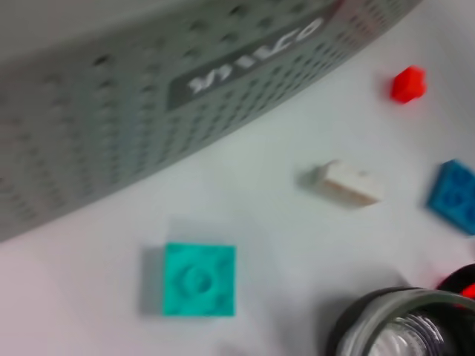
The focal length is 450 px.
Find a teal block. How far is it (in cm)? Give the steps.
Location: (198, 281)
Endpoints: (198, 316), (199, 245)
Size in pixels = sqrt((199 - 198)**2 + (316 - 245)**2) = 71 px
True size ~ 3.1 cm
Distance = focal length * true size / size in pixels = 450 * 3.1 / 71 = 19.6 cm
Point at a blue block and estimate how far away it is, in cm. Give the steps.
Location: (453, 196)
Endpoints: (451, 160), (451, 222)
Size in pixels = 222 - 160 = 62 px
True size ~ 3.5 cm
Distance = focal length * true size / size in pixels = 450 * 3.5 / 62 = 25.4 cm
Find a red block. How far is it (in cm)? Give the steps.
Location: (410, 87)
Endpoints: (408, 67), (408, 101)
Size in pixels = 101 - 67 = 34 px
True size ~ 1.9 cm
Distance = focal length * true size / size in pixels = 450 * 1.9 / 34 = 25.1 cm
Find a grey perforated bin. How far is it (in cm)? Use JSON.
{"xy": [99, 113], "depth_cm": 10.5}
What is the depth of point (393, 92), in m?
0.264
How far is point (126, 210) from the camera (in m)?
0.210
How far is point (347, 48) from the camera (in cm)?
19.9
